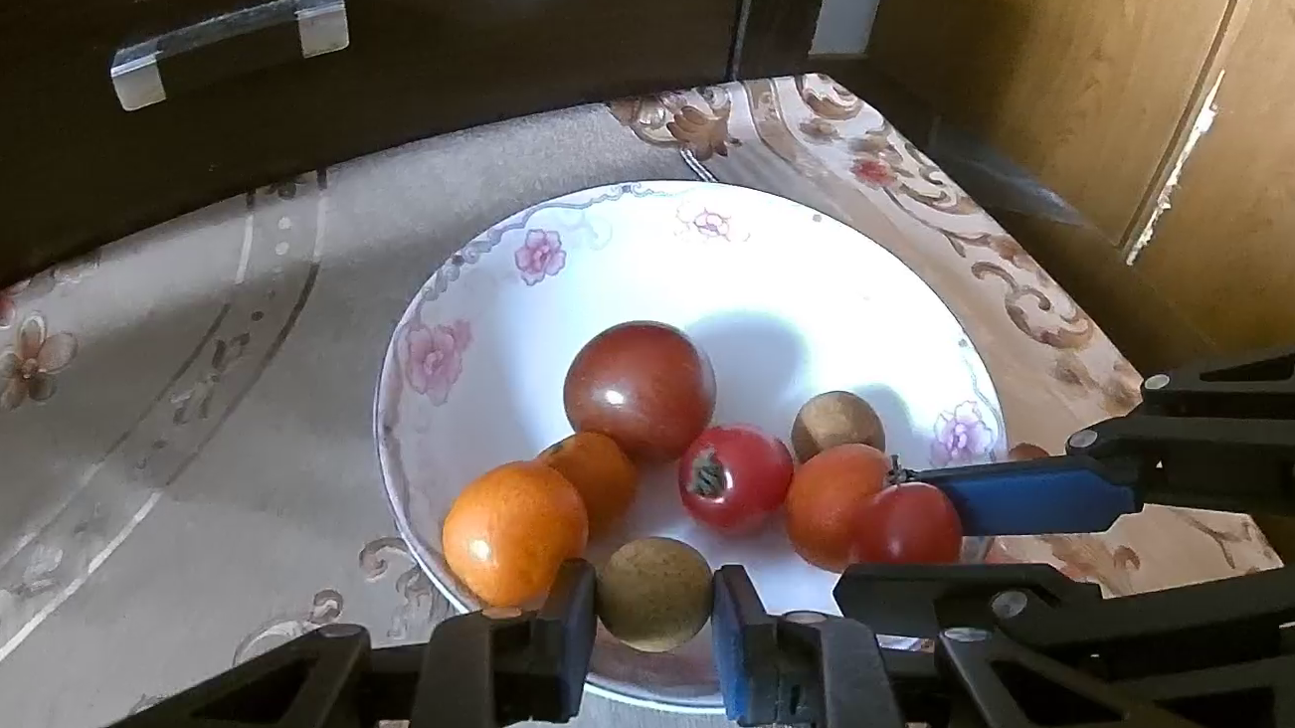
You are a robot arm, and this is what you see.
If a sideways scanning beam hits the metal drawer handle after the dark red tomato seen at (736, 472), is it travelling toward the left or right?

left

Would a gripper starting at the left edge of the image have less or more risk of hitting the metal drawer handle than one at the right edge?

more

